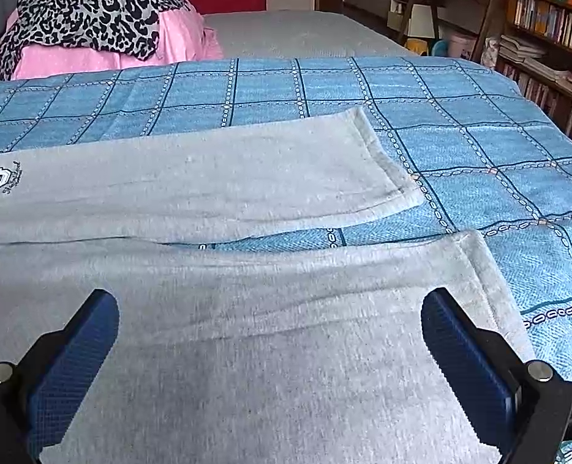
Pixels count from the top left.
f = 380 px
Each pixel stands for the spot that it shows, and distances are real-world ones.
- Calculate the distance from the spot at pixel (278, 7) to the spot at pixel (257, 379). No need to be exact. Tell me briefly.
- It's about 3969 mm.
- Calculate the distance from the spot at pixel (359, 195) to the spot at pixel (519, 20). No need to be exact. Tell me briefly.
- It's about 2554 mm.
- Calculate the distance from the spot at pixel (261, 356) to the spot at pixel (279, 82). No need to be exact. Tell me briefly.
- It's about 584 mm.
- Which one is closer up, the spot at pixel (359, 195) or the spot at pixel (261, 356)? Tell me briefly.
- The spot at pixel (261, 356) is closer to the camera.
